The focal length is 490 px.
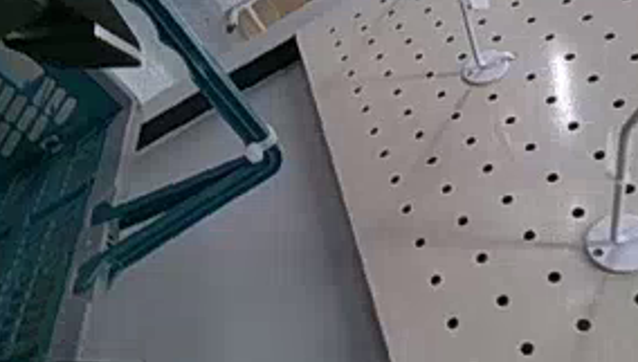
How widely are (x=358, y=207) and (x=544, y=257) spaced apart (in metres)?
0.13

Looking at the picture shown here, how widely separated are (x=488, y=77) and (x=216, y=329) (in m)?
0.28

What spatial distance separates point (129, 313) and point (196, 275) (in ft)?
0.24

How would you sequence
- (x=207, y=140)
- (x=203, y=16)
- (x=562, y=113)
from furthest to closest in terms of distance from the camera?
(x=203, y=16) → (x=207, y=140) → (x=562, y=113)

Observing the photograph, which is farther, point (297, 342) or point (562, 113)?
point (297, 342)

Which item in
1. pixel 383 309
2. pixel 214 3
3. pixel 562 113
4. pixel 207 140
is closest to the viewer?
pixel 383 309

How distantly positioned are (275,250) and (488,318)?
0.19m

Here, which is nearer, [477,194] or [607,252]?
[607,252]

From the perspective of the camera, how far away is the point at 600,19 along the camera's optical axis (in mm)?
331

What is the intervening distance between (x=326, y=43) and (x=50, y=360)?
370 mm

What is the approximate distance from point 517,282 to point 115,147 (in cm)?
26.9

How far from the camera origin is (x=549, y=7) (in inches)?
14.36

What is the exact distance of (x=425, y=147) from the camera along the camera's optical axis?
0.34 meters

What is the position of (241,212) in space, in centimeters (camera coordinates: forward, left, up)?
(44.2, 6.8, -2.9)

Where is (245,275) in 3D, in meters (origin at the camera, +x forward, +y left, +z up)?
(0.390, 0.057, -0.076)

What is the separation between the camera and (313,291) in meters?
0.35

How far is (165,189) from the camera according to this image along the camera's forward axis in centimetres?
26.9

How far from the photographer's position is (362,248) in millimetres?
311

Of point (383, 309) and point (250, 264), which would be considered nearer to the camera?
point (383, 309)

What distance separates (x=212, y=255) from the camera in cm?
42.6

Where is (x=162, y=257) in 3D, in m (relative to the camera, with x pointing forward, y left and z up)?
(0.460, 0.143, -0.072)

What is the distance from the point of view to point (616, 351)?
7.95 inches

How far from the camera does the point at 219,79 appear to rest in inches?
8.53
